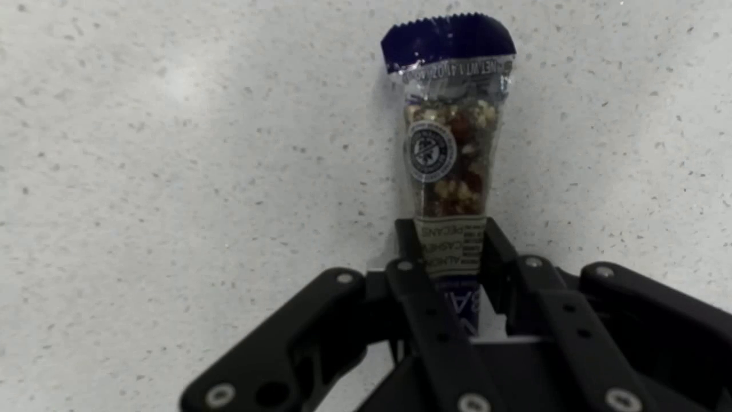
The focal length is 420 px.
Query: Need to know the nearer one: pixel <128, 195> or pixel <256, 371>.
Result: pixel <256, 371>
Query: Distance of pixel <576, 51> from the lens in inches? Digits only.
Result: 6.7
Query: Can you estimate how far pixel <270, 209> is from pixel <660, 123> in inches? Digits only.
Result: 7.0
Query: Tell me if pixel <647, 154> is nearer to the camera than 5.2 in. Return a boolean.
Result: False
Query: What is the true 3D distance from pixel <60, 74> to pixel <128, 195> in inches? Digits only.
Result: 1.9
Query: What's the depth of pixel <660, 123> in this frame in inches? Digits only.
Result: 7.4
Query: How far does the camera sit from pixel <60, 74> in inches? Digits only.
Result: 5.9
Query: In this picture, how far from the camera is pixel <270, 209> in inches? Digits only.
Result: 6.9
